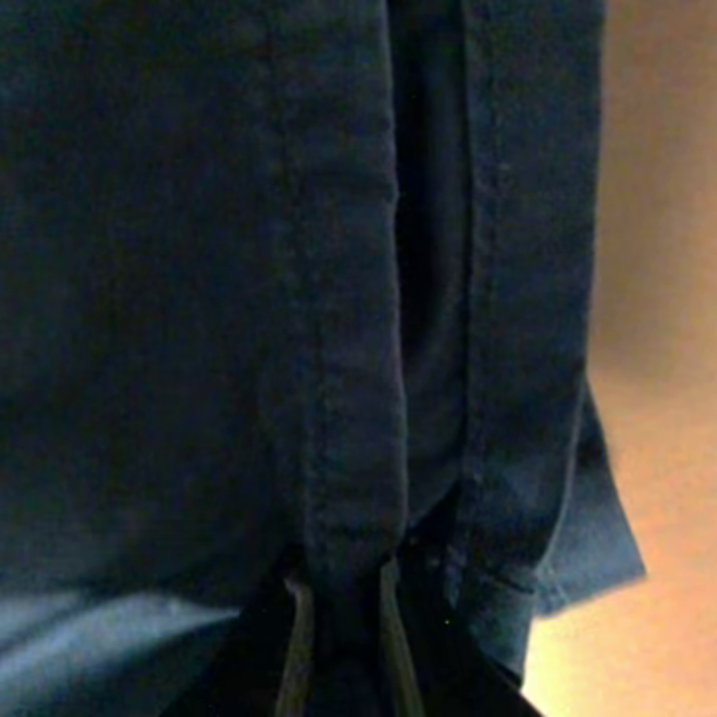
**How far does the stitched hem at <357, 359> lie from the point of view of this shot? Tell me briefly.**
Approximately 8.8 cm.

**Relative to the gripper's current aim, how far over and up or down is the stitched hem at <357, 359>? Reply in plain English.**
0.2 cm to the right and 3.4 cm up to line up with the stitched hem at <357, 359>.

